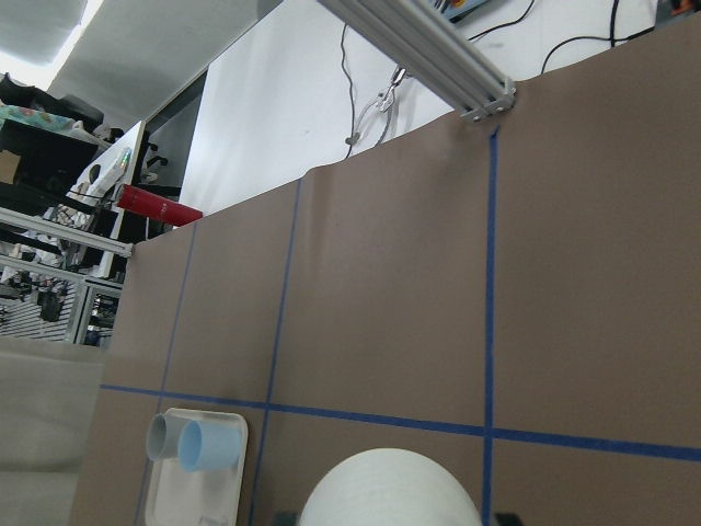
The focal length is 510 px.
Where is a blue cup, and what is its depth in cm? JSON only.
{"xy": [208, 446], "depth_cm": 76.4}
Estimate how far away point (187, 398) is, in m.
1.004
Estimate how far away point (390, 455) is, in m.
0.208
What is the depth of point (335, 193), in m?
0.826
